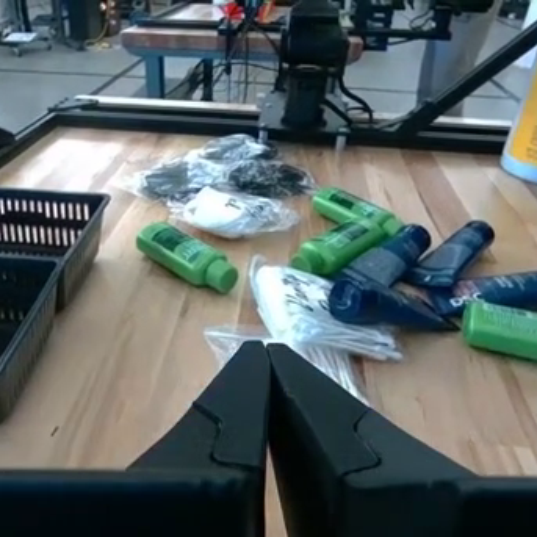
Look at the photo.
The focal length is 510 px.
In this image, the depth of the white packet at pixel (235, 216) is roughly 48.6 cm.
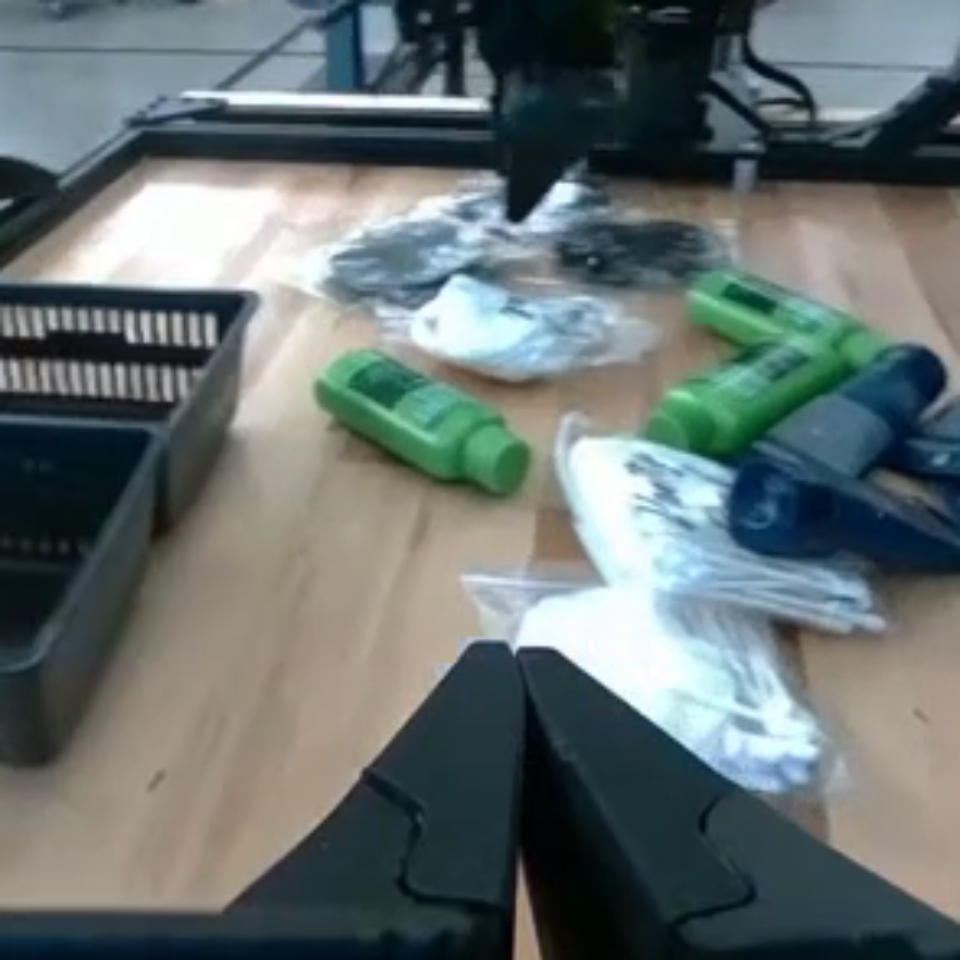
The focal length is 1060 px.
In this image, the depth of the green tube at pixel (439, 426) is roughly 40.9 cm.
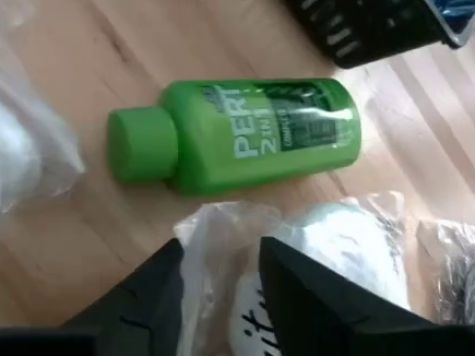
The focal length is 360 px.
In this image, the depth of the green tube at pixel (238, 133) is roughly 10.9 cm.
